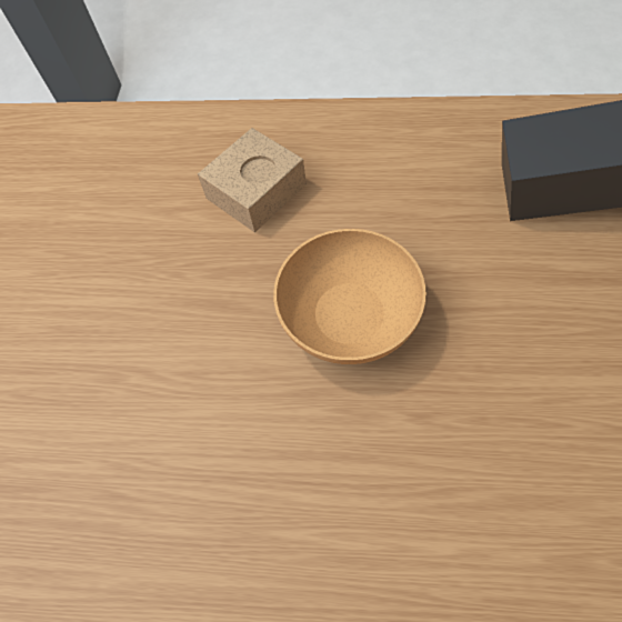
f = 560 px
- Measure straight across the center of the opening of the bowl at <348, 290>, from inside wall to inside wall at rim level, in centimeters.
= 9.5
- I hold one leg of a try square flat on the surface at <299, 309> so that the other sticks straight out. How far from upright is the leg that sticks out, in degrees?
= 38
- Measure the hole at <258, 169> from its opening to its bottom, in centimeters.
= 0.4
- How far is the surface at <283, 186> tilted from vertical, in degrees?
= 1
